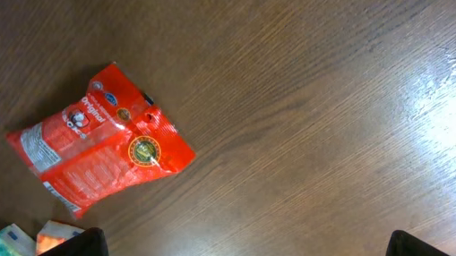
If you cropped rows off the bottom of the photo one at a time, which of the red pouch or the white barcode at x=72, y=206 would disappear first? the white barcode
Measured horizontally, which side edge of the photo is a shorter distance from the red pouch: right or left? left
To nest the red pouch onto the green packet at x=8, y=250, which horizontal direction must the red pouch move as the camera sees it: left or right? left
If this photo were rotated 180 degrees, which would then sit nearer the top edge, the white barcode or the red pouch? the white barcode
